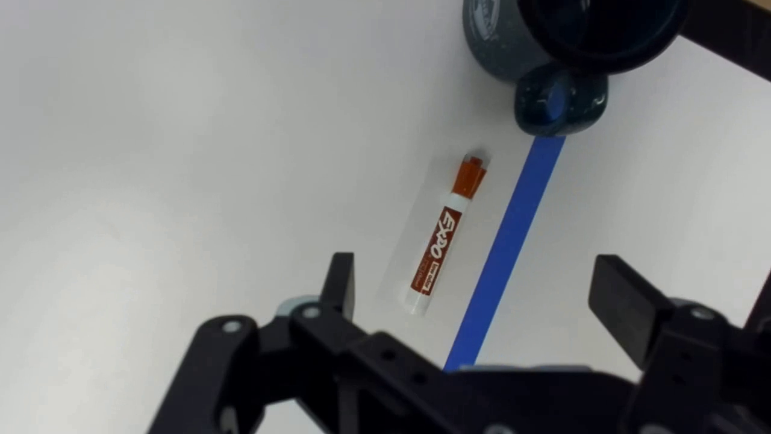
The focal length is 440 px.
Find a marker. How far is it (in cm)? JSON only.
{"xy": [472, 172], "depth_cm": 31.8}
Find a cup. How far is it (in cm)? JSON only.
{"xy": [550, 46], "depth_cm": 21.4}
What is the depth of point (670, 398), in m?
0.077
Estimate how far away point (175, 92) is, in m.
0.278
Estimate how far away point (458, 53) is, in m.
0.305
